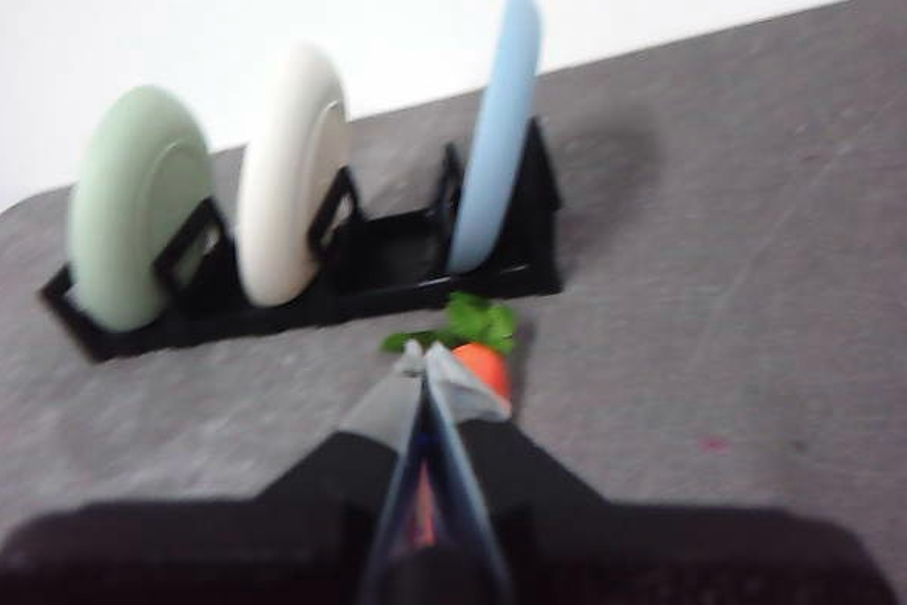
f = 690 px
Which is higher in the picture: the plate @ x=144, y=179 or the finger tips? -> the plate @ x=144, y=179
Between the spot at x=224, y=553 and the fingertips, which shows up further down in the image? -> the spot at x=224, y=553
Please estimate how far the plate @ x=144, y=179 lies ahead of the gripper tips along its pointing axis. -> ~0.356 meters
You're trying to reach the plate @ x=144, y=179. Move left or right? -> left
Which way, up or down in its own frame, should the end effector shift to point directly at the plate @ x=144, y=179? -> down
